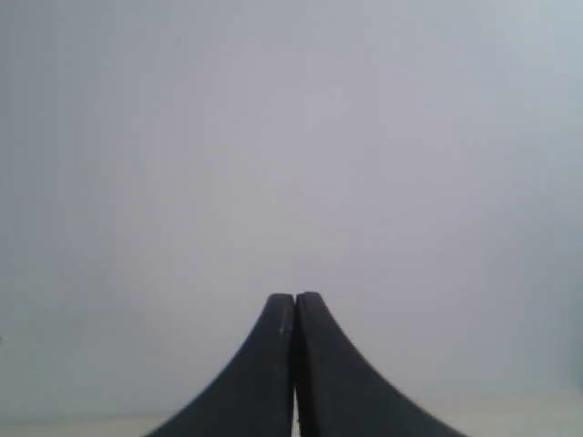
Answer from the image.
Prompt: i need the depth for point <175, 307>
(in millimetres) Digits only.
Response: 601

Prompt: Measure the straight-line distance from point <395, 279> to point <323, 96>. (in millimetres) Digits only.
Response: 260

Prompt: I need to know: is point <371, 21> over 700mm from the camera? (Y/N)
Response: N

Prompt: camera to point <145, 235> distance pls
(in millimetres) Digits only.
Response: 586

